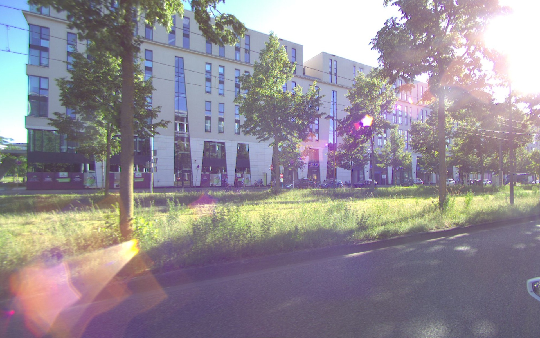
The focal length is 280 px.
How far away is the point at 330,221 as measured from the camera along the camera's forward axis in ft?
22.4

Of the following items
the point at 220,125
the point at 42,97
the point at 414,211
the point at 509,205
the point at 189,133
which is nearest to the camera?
the point at 414,211

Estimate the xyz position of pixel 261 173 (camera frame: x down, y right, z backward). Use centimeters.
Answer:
(42, -185, -4716)

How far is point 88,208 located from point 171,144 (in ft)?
100.0

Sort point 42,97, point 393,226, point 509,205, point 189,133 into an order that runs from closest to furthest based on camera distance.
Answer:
point 393,226 → point 509,205 → point 42,97 → point 189,133

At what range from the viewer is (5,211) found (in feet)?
30.8

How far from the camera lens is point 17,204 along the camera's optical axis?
35.6 feet

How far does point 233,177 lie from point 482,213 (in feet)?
124

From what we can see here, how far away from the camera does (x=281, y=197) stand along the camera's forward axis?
16.3 m

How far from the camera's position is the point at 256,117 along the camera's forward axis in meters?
20.2

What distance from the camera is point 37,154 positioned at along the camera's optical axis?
106 feet

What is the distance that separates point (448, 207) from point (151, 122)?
14471mm

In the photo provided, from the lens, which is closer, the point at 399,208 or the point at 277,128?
the point at 399,208

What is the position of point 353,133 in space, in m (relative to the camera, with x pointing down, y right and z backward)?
(-3.29, 7.50, -25.58)

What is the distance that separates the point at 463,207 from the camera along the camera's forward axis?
30.9 ft

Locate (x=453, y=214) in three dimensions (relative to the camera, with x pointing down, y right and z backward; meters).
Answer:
(1.26, 5.46, -8.35)

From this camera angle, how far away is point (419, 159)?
49065mm

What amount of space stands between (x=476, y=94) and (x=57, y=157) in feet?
132

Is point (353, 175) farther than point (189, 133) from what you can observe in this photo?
Yes

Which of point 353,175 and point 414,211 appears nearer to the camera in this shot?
point 414,211

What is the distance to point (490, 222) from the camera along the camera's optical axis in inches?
336

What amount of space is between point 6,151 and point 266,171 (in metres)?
42.7

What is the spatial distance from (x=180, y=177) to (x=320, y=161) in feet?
85.9
